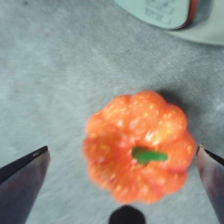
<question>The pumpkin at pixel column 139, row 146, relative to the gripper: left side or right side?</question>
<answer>Right.</answer>
